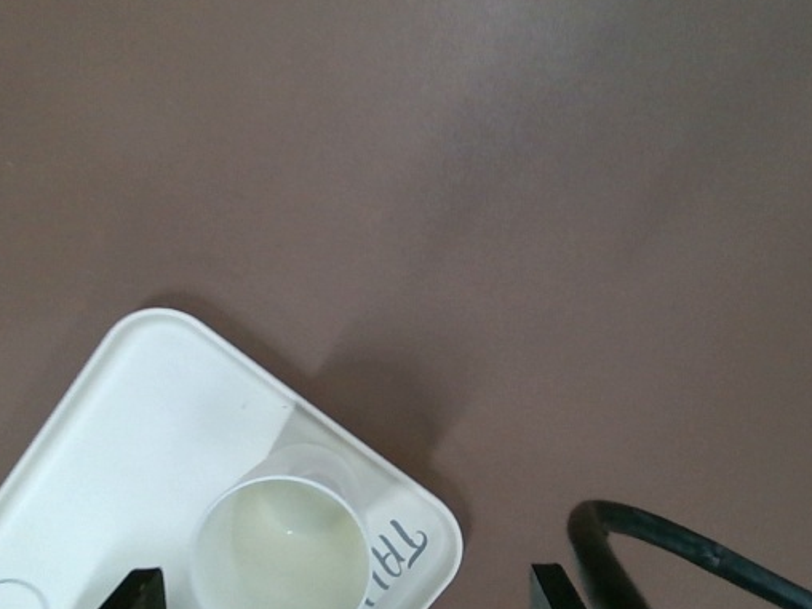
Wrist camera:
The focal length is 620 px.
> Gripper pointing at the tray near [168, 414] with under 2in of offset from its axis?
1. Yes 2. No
2
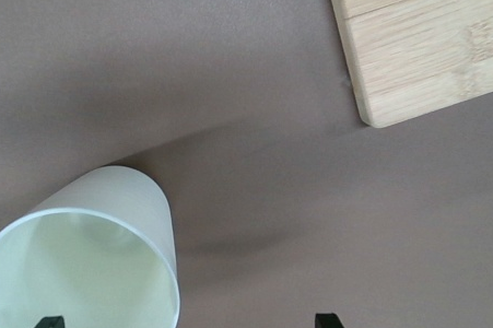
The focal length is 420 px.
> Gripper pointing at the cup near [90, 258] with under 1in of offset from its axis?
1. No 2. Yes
1
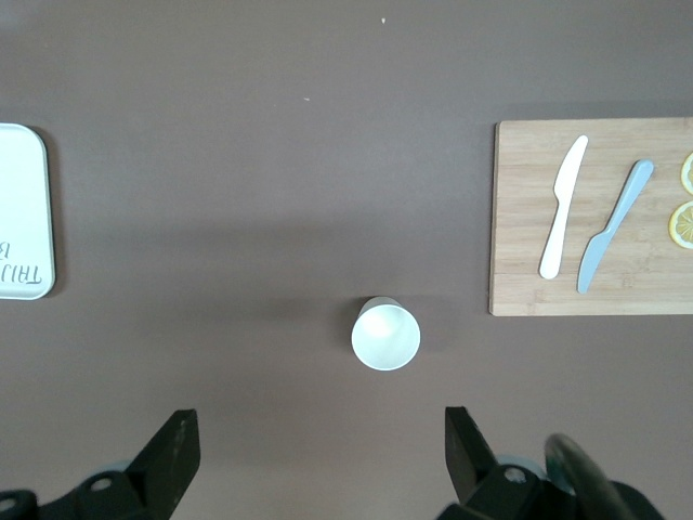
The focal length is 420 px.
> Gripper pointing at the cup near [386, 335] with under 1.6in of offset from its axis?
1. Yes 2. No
2
